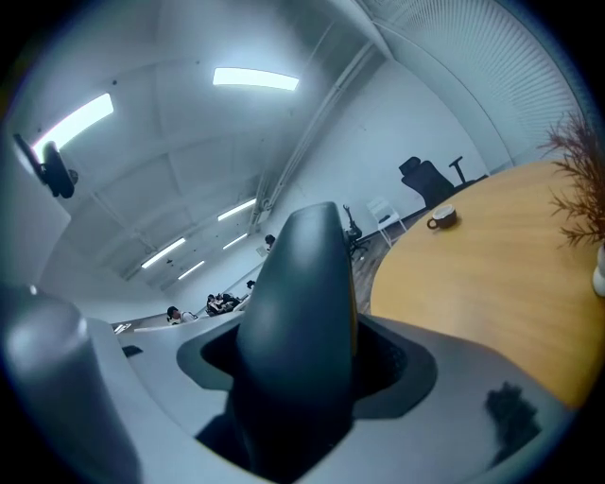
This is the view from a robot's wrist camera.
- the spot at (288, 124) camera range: 267 centimeters.
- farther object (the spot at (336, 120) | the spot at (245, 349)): The spot at (336, 120).
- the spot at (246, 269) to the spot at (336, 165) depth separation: 269 centimeters.
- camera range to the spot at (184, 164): 214 centimeters.
